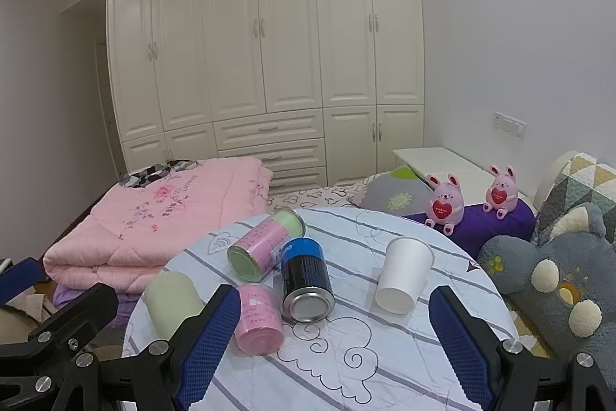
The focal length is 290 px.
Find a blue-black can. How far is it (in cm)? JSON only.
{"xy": [306, 282], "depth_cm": 33.3}
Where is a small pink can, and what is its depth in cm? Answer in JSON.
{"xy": [259, 335], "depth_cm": 28.6}
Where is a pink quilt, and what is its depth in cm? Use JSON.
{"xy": [135, 230], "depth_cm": 87.4}
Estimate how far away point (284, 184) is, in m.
2.139
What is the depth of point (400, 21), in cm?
171.8
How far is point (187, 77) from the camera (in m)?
1.650
